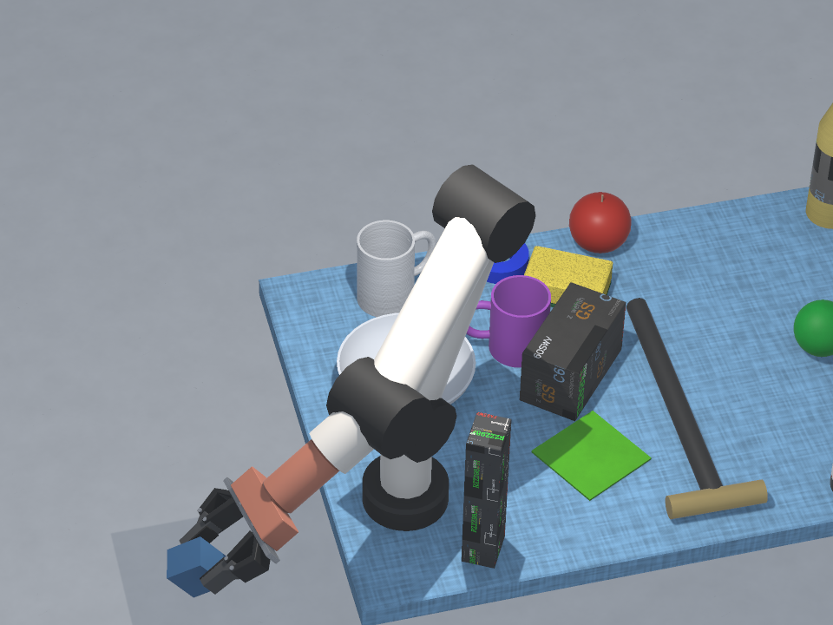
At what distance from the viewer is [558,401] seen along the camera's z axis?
3.158 metres

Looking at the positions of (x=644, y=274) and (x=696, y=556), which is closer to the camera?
(x=696, y=556)

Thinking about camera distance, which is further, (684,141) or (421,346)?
(684,141)

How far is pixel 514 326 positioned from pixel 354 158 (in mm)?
1711

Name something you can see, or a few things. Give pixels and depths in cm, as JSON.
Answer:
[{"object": "mug", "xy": [514, 317], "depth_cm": 316.9}, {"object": "hammer", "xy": [688, 431], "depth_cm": 312.5}]

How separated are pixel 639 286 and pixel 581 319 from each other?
176 mm

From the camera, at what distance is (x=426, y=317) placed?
280.7 cm

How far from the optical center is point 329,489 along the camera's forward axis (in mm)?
3090

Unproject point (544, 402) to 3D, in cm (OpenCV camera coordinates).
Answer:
(14.6, 10.3, 317.0)

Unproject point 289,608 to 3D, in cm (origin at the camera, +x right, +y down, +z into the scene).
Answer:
(-19.0, 44.2, 413.9)

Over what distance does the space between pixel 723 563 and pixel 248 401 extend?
2.640 ft

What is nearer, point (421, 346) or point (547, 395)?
point (421, 346)

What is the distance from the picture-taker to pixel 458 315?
2832 millimetres

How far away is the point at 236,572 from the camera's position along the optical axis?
278.2 cm

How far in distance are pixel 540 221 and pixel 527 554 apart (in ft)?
5.807

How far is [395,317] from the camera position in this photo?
127.16 inches

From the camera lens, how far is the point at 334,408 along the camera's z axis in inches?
110.04

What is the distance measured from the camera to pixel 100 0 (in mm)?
5152
